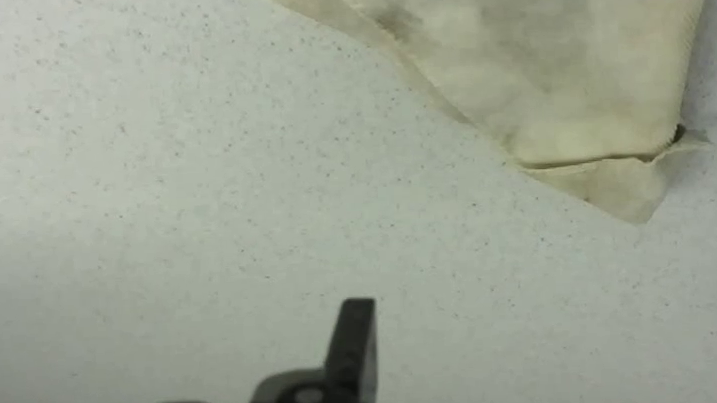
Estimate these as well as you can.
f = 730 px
[INFO] distance from camera to pixel (35, 206): 51.9 cm
[INFO] line length pixel (27, 382) to pixel (531, 293): 46.1 cm
[INFO] measured depth of pixel (27, 382): 67.9 cm
[INFO] Distance (pixel (417, 44), pixel (35, 206)): 30.0 cm
[INFO] sensor-to-pixel (417, 44) distance: 36.7 cm
[INFO] pixel (84, 117) distance from pixel (156, 77): 6.0 cm
